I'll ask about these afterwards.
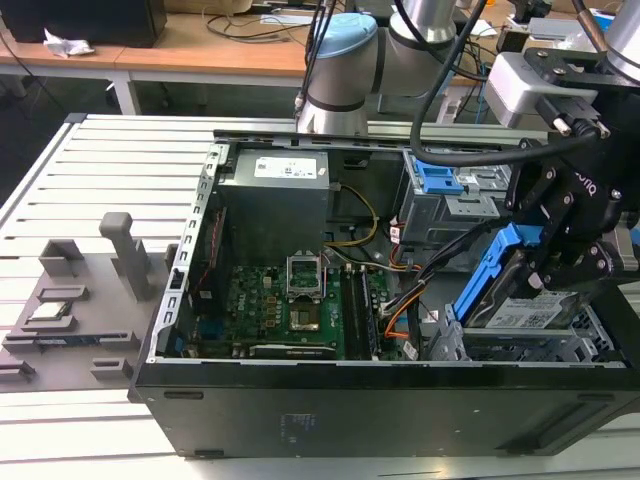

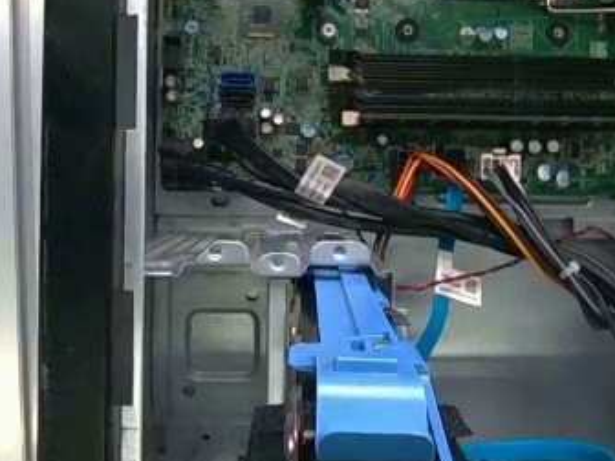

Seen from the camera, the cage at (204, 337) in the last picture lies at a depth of 14.7 inches.
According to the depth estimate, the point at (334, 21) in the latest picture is 13.7 inches from the camera.
